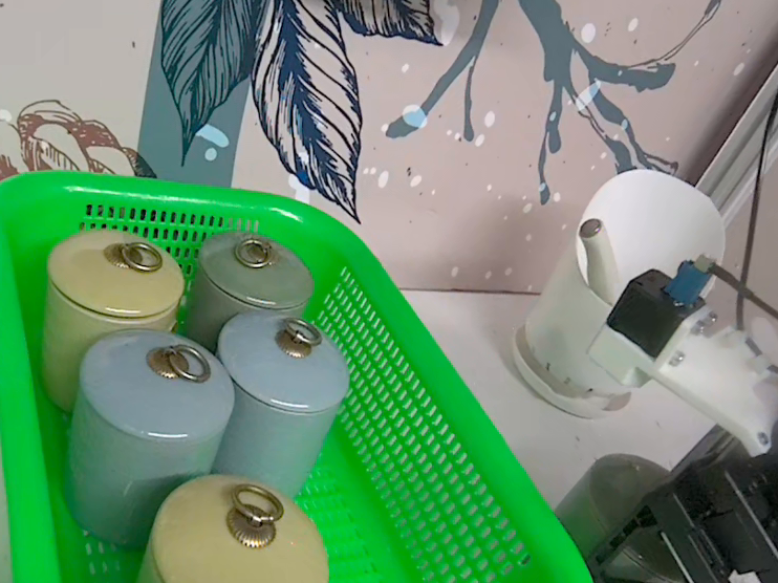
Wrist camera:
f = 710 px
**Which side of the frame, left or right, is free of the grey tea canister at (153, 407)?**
right

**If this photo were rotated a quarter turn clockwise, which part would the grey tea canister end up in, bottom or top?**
top

